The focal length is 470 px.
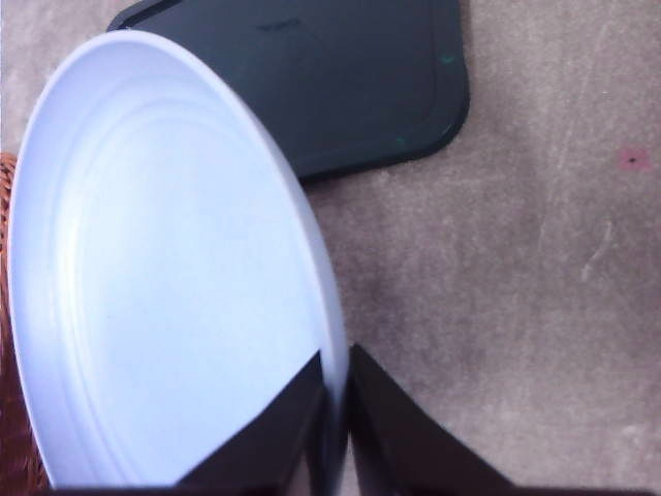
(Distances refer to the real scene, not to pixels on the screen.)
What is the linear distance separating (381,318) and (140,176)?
0.381ft

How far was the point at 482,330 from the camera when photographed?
0.611 ft

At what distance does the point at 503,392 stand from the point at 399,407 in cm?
10.7

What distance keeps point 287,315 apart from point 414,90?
0.435ft

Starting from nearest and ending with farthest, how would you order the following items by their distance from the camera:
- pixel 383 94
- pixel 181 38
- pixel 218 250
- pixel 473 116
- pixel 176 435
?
pixel 218 250
pixel 176 435
pixel 473 116
pixel 383 94
pixel 181 38

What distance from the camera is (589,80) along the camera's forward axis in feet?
0.602

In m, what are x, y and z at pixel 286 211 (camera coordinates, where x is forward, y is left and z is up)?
(0.096, 0.011, 0.007)

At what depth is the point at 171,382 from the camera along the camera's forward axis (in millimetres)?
186

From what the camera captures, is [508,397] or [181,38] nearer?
[508,397]

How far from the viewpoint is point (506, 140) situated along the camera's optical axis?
19.5 centimetres

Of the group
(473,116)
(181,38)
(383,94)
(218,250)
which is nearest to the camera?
(218,250)

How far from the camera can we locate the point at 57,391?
0.215 metres

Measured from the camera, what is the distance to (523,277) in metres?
0.182

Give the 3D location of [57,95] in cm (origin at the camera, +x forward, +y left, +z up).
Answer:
(17.5, 10.5, 5.6)

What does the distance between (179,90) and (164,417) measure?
12.7 centimetres

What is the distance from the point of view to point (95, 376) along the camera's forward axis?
0.215 meters

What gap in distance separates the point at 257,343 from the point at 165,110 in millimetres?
85

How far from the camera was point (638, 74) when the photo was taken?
6.88 inches

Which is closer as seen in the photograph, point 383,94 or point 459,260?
point 459,260

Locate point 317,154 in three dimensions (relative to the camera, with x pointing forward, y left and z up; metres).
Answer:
(0.236, 0.011, 0.047)

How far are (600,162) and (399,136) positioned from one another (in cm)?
8.2

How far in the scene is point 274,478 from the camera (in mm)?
66

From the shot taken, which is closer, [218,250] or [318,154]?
[218,250]
